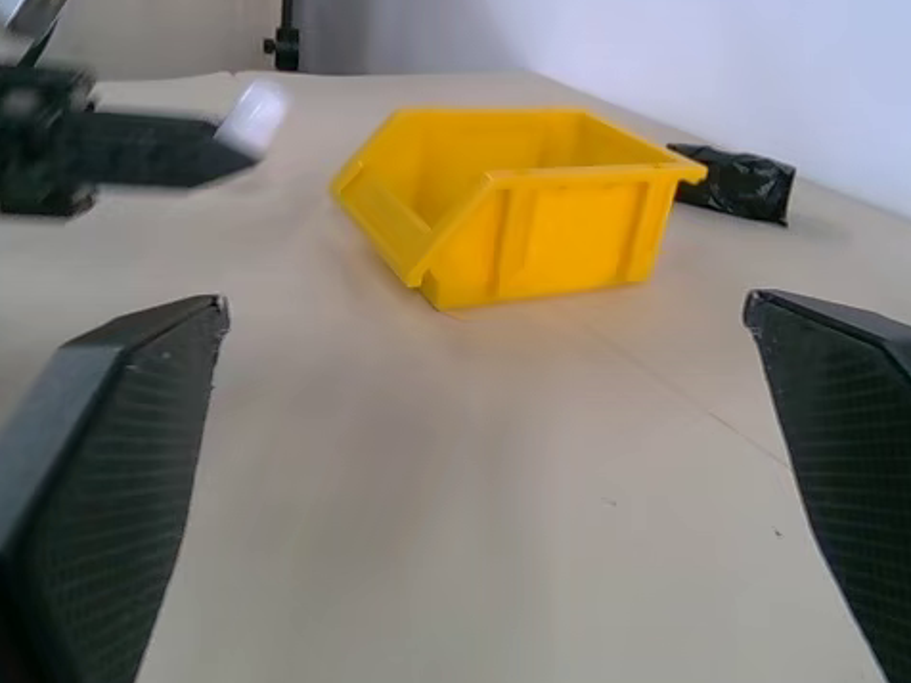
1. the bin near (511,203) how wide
Approximately 19.2 cm
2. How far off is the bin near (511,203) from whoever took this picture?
Approximately 38.5 cm
